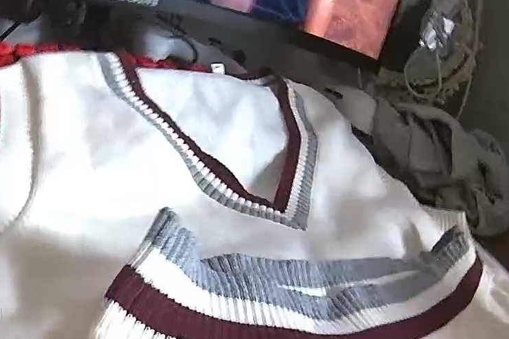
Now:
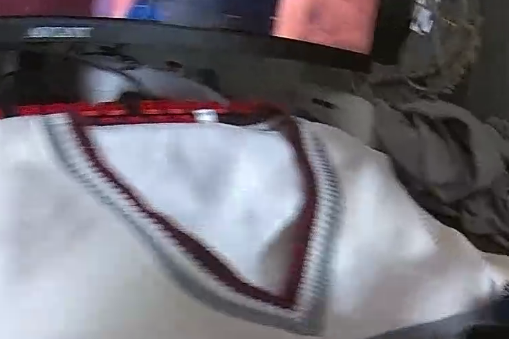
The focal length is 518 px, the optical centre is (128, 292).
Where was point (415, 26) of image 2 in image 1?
[422, 42]
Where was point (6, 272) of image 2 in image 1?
[84, 157]
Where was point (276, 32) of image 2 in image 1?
[302, 28]
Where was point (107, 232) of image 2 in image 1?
[157, 146]
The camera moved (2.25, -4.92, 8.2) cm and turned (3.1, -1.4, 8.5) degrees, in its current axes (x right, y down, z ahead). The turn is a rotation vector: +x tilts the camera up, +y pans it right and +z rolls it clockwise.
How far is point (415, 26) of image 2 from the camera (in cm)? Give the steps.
Same point in image 1: (422, 42)
Lens distortion: too large to triangulate
Depth ~ 42.9 cm
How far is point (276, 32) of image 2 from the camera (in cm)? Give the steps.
Same point in image 1: (302, 28)
Lens distortion: too large to triangulate
Depth ~ 37.5 cm
